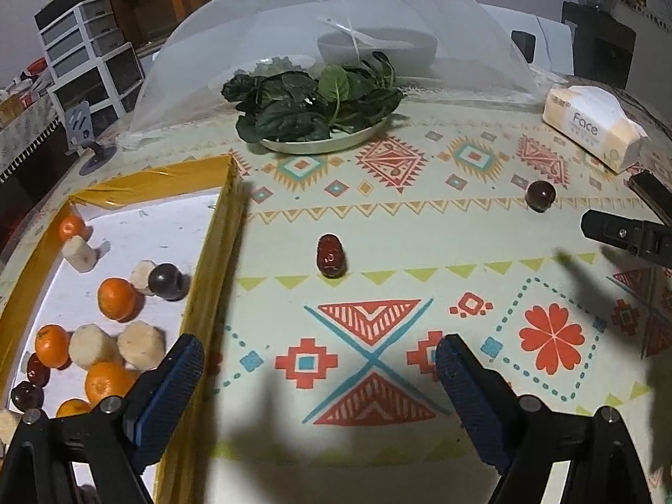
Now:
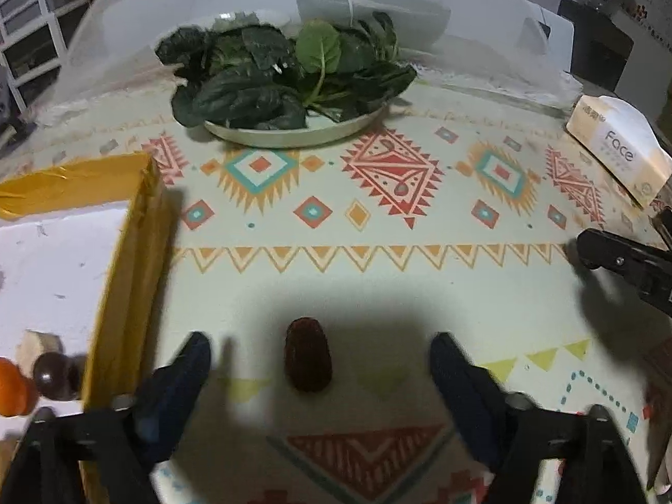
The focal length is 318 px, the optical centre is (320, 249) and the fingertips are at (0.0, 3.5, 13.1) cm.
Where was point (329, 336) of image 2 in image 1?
[346, 251]
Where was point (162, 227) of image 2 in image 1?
[239, 203]
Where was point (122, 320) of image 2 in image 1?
[215, 254]
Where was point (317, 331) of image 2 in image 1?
[336, 243]
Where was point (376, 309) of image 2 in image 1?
[376, 236]
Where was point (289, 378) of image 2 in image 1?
[319, 270]
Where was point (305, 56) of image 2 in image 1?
[326, 91]
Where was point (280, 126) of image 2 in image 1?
[313, 138]
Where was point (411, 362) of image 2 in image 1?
[398, 264]
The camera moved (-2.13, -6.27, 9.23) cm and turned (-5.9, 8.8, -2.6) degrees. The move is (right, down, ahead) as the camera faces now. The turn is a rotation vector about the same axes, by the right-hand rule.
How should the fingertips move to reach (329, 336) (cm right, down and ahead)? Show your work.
Match in image 1: (346, 251)
Lens distortion: small
With the camera's turn undone = (346, 251) rotated by (5.9, -8.8, 2.6) degrees = (298, 218)
Parallax in y = 218 - 336 = -118 px
Pixels from centre = 218 - 249 = -31 px
Depth = (focal length * move down - pixels from centre * move ahead) / parallax = (318 * (-6.27) - (-31) * 9.23) / (-118) = (-1993.86 - (-286.13)) / (-118) = -1707.73 / (-118) = 14.5 cm
Right of the camera = (x - centre x) * depth / focal length = (329 - 320) * 14.5 / 318 = 0.4 cm
Down from the camera = (y - centre y) * depth / focal length = (336 - 249) * 14.5 / 318 = 4.0 cm
From the fingertips = (right, down, depth) - fingertips = (0.4, 4.0, 14.5) - (0.0, 3.5, 13.1) = (0.4, 0.5, 1.4) cm
If I closed now, would that point be between the fingertips? maybe
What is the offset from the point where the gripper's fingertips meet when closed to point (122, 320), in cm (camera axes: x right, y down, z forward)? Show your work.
Match in image 1: (215, 254)
Lens distortion: too large to triangulate
Estimated depth ~ 11.1 cm
Right of the camera ~ -8.2 cm
Down from the camera ~ 2.9 cm
From the fingertips = (right, down, depth) - fingertips = (-8.2, 2.9, 11.1) - (0.0, 3.5, 13.1) = (-8.2, -0.6, -2.0) cm
If I closed now, would that point be between the fingertips? no
